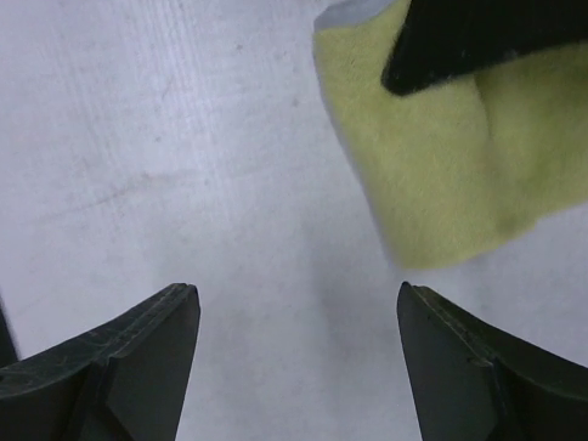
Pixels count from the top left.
The image puts pixel [22, 288] at a depth of 27.7 centimeters.
Pixel [238, 202] appears at a camera distance of 25.6 centimeters.
Along the camera's viewing axis, pixel [192, 58] is 24.7 centimeters out.
The distance from pixel [40, 236] to pixel [238, 202] is 11.7 centimeters.
The camera sees pixel [519, 383] at a depth of 7.2 centimeters.
Pixel [40, 236] sits 27.0 centimeters from the camera.
